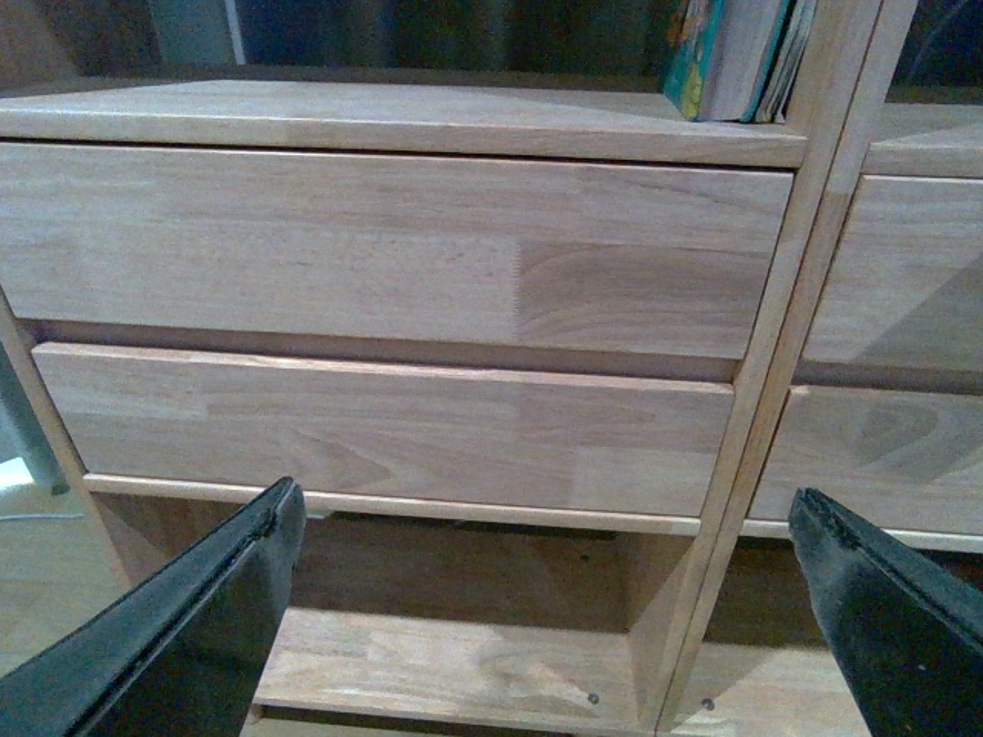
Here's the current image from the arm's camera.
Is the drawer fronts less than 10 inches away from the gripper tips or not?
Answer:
no
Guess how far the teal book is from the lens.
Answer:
14.6 inches
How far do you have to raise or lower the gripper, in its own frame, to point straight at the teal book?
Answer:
up by 1.9 inches
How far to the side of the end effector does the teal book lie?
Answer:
right by 5.3 inches
